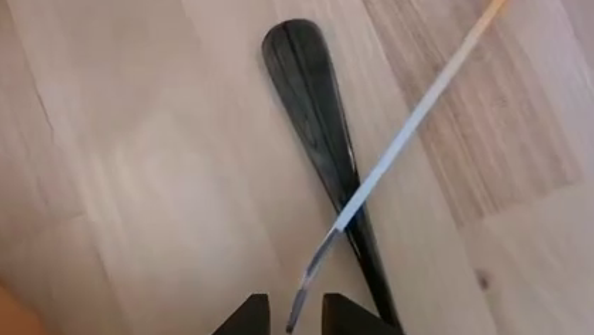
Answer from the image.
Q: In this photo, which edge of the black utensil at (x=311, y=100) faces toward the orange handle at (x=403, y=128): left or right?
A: right
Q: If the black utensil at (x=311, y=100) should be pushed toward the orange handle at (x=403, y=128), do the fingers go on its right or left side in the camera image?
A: left
